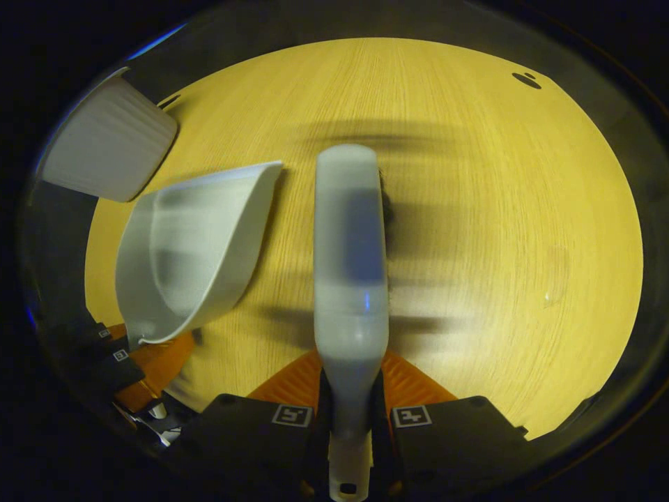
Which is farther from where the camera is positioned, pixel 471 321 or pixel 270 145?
pixel 270 145

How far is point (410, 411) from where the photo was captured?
0.06 meters

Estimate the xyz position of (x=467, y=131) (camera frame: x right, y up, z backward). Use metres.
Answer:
(0.112, 0.119, -0.139)

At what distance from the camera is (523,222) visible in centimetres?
12.1

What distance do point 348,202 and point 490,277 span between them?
0.364ft

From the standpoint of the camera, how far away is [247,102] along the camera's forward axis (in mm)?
205

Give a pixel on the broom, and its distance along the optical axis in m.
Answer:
(351, 265), 0.103 m

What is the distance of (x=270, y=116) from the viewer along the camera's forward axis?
188 millimetres

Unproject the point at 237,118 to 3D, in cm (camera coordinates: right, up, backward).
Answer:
(-11.9, 18.1, -20.3)

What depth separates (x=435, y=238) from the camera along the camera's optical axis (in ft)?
0.44

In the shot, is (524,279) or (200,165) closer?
(524,279)

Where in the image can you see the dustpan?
[194,251]

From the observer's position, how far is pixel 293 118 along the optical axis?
0.587 feet

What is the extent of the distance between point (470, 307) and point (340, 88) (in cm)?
25.5

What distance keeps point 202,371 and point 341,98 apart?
1.124 ft

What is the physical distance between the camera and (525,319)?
111 mm

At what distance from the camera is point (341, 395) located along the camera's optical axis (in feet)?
0.29

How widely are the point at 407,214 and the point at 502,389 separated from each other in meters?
0.18

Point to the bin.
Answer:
[107,150]
